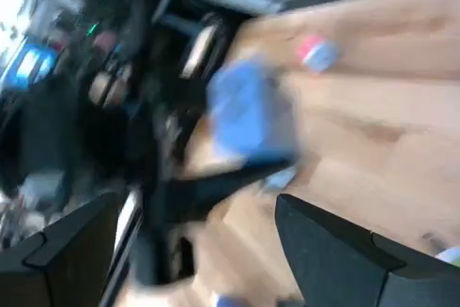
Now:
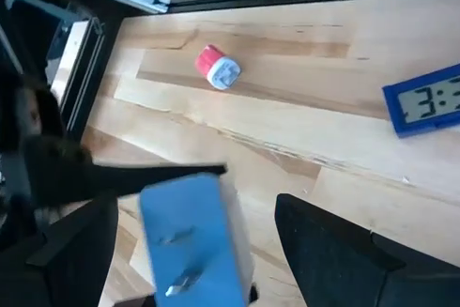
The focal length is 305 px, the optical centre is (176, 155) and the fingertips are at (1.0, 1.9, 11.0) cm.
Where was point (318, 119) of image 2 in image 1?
[406, 91]
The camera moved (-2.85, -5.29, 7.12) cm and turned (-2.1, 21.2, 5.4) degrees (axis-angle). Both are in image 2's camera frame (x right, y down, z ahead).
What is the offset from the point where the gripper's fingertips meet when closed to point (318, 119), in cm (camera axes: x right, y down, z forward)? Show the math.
Match in image 1: (406, 91)
Lens distortion: small
With the camera's turn undone = (406, 91) rotated by (2.1, -21.2, -5.4) degrees = (258, 78)
Shift in x = 258 - 318 = -60 px
Pixels from centre = 258 - 176 = 82 px
Depth = (focal length · move right - pixels from centre · move ahead) / shift = (305 · (-2.85) - 82 · 7.12) / (-60) = (-869.25 - 583.84) / (-60) = -1453.09 / (-60) = 24.2 cm
Right of the camera = (x - centre x) · depth / focal length = (318 - 176) · 24.2 / 305 = 11.3 cm
Down from the camera = (y - centre y) · depth / focal length = (119 - 155) · 24.2 / 305 = -2.9 cm
From the fingertips = (right, down, depth) - fingertips = (11.3, -2.9, 24.2) - (1.0, 1.9, 11.0) = (10.3, -4.8, 13.2) cm
Is that point where the fingertips would close? no
